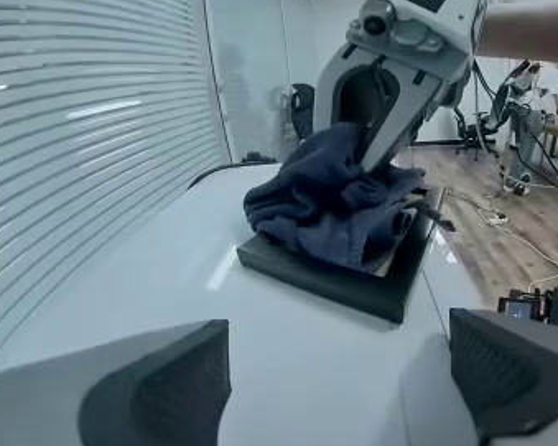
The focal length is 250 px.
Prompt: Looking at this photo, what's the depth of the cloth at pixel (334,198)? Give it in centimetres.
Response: roughly 16.7 centimetres

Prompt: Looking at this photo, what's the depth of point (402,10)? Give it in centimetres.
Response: roughly 11.8 centimetres

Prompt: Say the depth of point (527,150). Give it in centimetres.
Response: roughly 157.6 centimetres

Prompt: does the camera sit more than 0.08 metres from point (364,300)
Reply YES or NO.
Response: YES

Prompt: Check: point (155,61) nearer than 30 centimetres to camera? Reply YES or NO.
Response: NO

